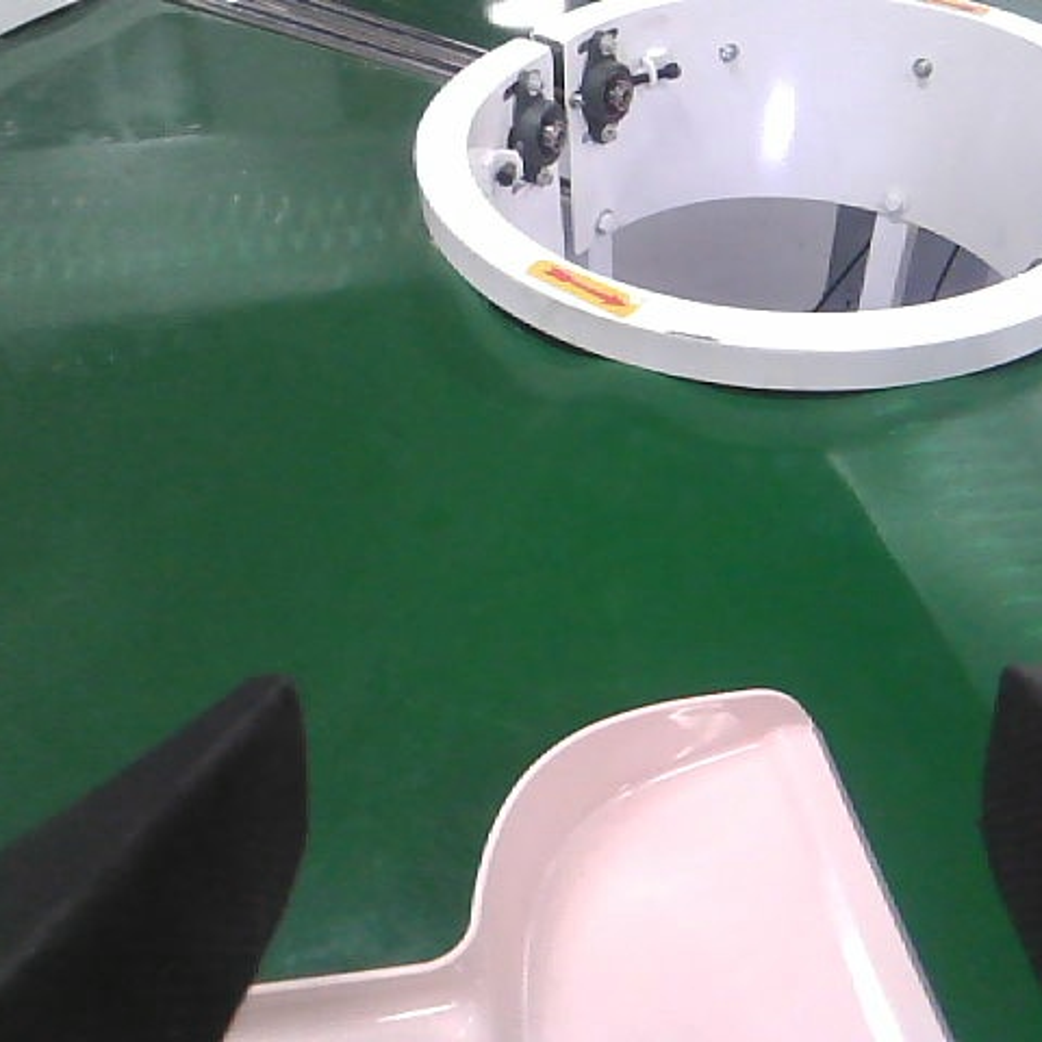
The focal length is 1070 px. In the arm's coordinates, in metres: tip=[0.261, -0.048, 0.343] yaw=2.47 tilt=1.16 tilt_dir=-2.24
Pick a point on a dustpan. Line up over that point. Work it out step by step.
Dustpan: at (680, 880)
Going straight down, the gripper lands: below the image
Gap right in the image ≈ 0.015 m
Gap up in the image ≈ 0.124 m
Image right, in the arm's axes = (cos(yaw), sin(yaw)) = (cos(2.47), sin(2.47)) = (-0.783, 0.622)
Image up, in the arm's axes = (-sin(yaw), cos(yaw)) = (-0.622, -0.783)
Move = gap right × image right + gap up × image up = 0.015 × (-0.783, 0.622) + 0.124 × (-0.622, -0.783) = (-0.089, -0.088) m
Goal = tip + move = (0.261, -0.048) + (-0.089, -0.088) = (0.172, -0.136) m
Distance to move = √((-0.089)² + (-0.088)²) = 0.125 m
Lined up before the move (within 0.02 m)? 0.125 ≥ 0.02, so no
